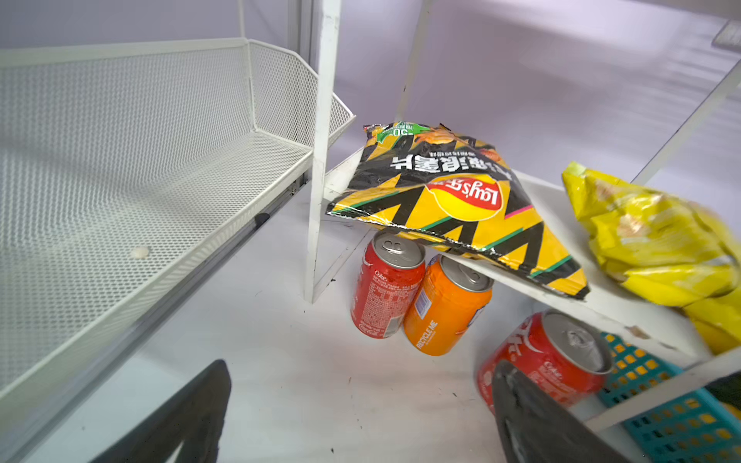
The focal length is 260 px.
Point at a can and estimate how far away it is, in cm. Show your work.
Position in the image: (387, 288)
Edge pixels: (357, 279), (416, 294)
Span in the image = sqrt((416 - 357)^2 + (294 - 279)^2) = 61 px
Actual span ≈ 6.1 cm
Distance = focal length * actual span / span in the image = 260 * 6.1 / 61 = 26.0 cm
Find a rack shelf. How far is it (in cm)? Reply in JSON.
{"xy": [559, 216], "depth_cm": 25.9}
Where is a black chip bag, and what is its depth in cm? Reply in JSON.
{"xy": [452, 208], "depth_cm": 18.0}
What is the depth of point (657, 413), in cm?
24.4
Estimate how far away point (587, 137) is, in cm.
38.4
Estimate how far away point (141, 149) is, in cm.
20.6
